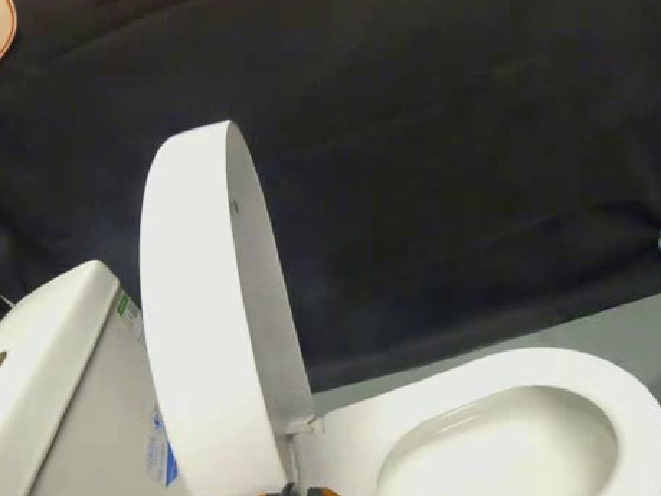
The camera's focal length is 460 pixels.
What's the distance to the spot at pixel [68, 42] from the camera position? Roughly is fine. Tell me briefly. Measured from the camera, the spot at pixel [68, 42] is 73 centimetres away.
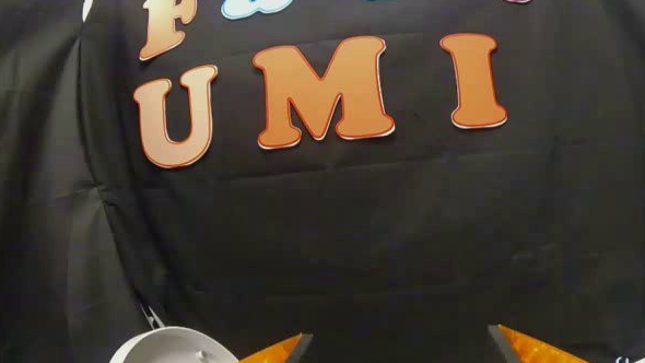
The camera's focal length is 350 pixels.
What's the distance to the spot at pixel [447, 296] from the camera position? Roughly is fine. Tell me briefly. Measured from the camera, the spot at pixel [447, 296] is 98 centimetres away.
